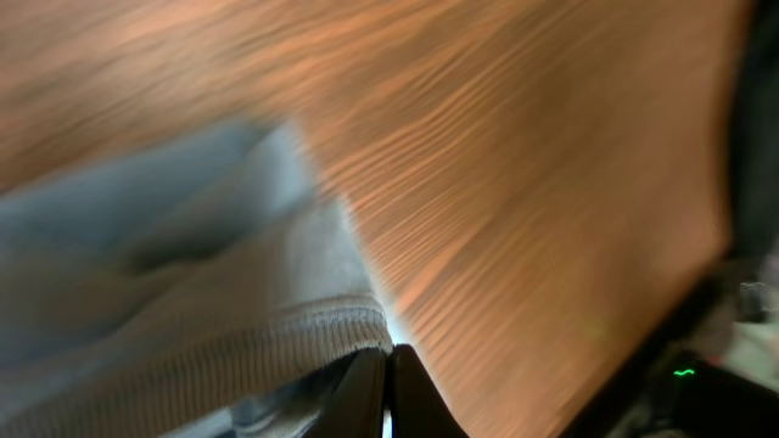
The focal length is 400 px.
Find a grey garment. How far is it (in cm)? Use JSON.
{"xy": [185, 271], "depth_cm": 15.9}
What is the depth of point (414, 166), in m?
0.207
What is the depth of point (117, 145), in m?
0.144
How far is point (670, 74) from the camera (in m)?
0.297
